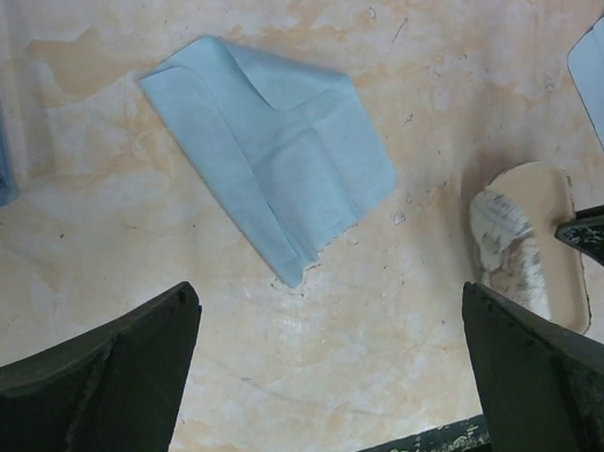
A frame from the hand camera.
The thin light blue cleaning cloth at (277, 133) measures 10.6 cm across.
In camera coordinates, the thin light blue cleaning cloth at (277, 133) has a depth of 25.6 cm.
